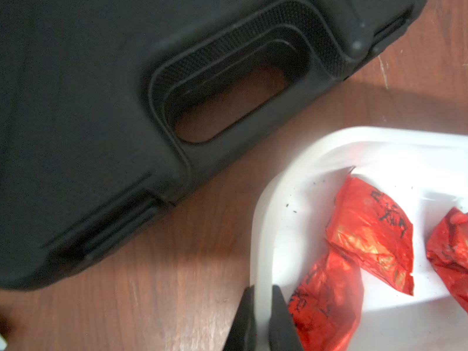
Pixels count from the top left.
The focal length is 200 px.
The sideways correction needed to align the end effector with the black case at [96, 68] is 0.059 metres to the left.
In the gripper's forward direction, the gap from the tips to the white storage box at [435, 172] measures 0.098 metres.
Depth aside, aligning with the white storage box needs a move of 0.155 metres to the right and 0.014 metres up.
Only counting the approach direction, the black case at [96, 68] is forward of the fingertip plane by 0.016 metres.
